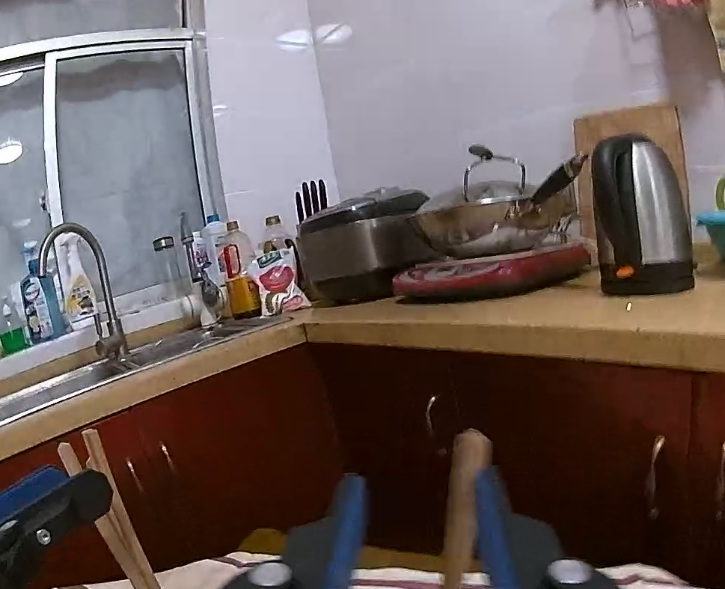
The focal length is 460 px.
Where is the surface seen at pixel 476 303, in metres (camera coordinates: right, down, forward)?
(0.185, 0.013, 0.731)

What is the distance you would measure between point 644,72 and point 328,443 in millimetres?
1083

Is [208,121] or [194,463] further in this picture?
[208,121]

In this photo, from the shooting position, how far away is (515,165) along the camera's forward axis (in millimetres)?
729

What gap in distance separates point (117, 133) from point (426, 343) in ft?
4.600

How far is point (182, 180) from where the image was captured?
60.34 inches

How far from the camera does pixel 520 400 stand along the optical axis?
0.552 meters

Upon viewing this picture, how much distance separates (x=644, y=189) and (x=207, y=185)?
1370 mm

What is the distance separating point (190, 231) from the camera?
4.379ft

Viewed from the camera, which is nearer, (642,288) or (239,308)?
(642,288)

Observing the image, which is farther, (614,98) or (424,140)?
(424,140)

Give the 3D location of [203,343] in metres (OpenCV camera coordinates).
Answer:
(-0.340, 0.094, 0.937)

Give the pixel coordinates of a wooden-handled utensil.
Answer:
(453,578)

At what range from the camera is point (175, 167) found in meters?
1.523

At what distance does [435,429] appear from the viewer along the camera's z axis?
69.5cm

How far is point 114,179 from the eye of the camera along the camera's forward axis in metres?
1.397

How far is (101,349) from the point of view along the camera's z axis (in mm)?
1033

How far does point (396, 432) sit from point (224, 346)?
354 mm
